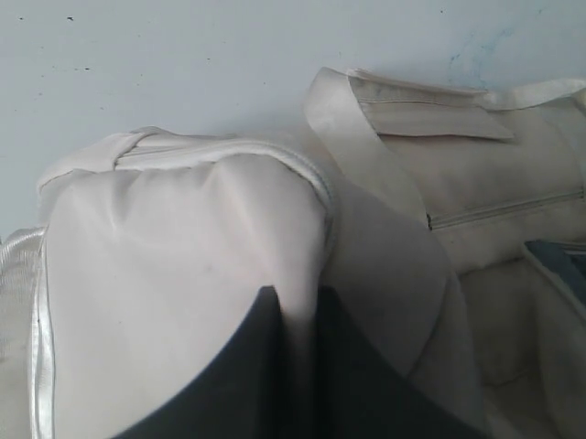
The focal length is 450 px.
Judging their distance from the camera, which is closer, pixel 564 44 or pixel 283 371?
pixel 283 371

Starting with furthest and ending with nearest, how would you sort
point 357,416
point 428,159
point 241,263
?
point 428,159 > point 241,263 > point 357,416

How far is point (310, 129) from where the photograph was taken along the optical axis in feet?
1.166

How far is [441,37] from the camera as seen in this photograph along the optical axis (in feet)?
1.328

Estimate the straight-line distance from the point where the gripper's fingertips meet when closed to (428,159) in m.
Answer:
0.244

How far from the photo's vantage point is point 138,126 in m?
0.334

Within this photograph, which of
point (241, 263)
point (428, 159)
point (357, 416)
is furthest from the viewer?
point (428, 159)

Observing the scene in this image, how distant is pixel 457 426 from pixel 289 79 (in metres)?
0.336

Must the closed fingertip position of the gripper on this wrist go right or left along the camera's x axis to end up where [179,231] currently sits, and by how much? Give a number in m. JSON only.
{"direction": "left", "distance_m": 0.039}

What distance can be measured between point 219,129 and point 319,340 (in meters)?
0.273

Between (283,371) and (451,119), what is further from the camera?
(451,119)

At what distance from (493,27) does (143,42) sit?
12.07 inches

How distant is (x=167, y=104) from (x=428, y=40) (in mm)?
234

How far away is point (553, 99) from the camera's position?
1.265 ft

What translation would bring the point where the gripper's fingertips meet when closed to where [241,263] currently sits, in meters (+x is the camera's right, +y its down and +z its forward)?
(-0.016, -0.013, 0.009)

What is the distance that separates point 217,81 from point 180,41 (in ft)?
0.160

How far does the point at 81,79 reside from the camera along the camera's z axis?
348 millimetres

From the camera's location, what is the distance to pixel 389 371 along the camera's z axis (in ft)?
0.253

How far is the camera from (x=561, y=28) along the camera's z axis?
0.422 meters

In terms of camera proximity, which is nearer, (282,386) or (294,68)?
(282,386)

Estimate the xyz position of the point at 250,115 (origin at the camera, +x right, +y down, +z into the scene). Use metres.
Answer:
(-0.032, -0.065, 0.351)

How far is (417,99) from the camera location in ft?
1.217

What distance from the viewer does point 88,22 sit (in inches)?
14.66

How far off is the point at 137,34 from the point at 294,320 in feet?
1.121

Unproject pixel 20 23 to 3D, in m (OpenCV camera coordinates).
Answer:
(-0.216, -0.140, 0.362)

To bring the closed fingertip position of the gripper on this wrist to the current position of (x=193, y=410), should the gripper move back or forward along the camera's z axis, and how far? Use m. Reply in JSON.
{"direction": "back", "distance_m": 0.054}

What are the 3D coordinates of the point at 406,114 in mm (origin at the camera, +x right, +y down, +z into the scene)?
(90, -67, 357)
